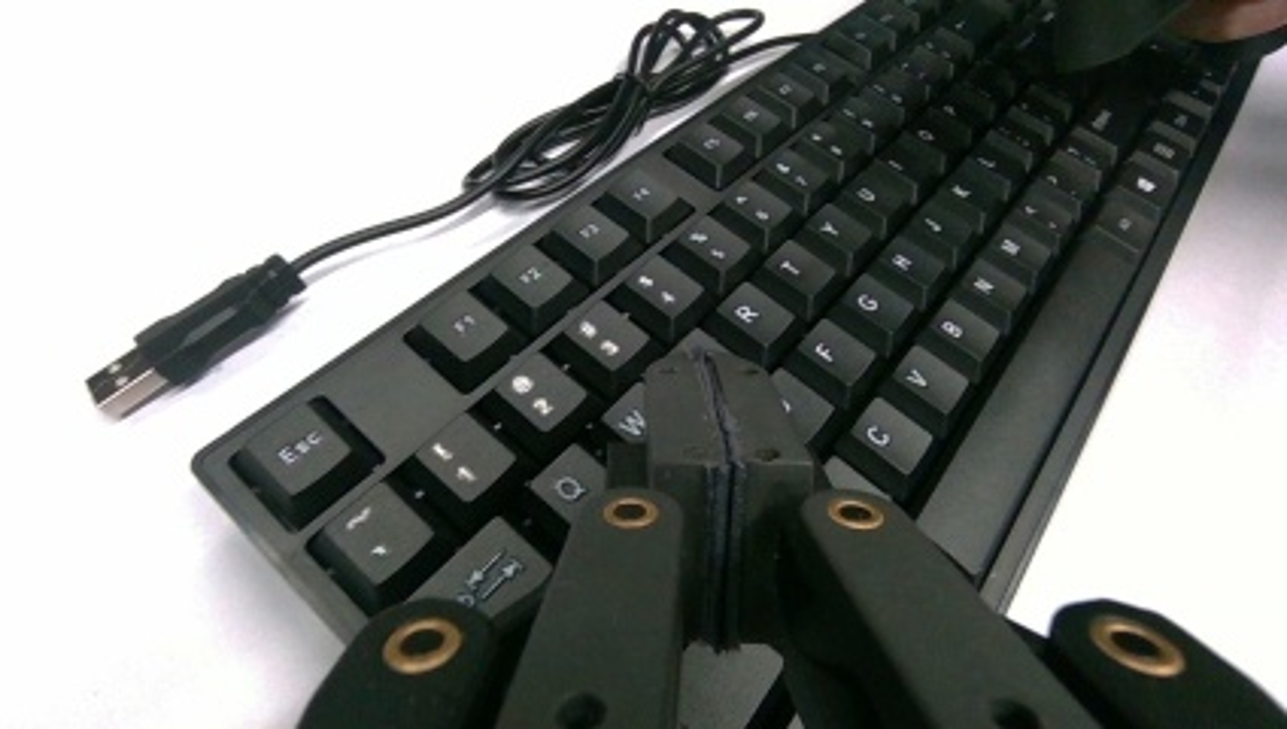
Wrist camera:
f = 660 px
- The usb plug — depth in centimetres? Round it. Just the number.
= 14
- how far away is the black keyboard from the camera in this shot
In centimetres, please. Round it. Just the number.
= 18
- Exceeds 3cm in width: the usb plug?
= No
